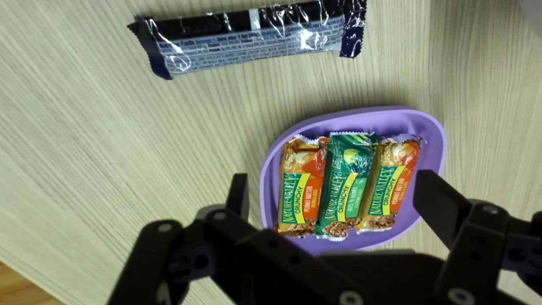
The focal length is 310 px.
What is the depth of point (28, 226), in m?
0.30
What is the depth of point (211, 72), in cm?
24.8
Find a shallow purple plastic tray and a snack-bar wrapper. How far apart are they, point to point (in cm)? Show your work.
Shallow purple plastic tray: pixel (392, 120), depth ≈ 29.3 cm
Snack-bar wrapper: pixel (303, 151), depth ≈ 28.0 cm
Gap across the image ≈ 9.0 cm
Depth gap = 29.3 − 28.0 = 1.3 cm
Total distance = √(gap across the image² + depth gap²) = √(9.0² + 1.3²) = 9.1 cm
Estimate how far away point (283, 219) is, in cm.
32.0
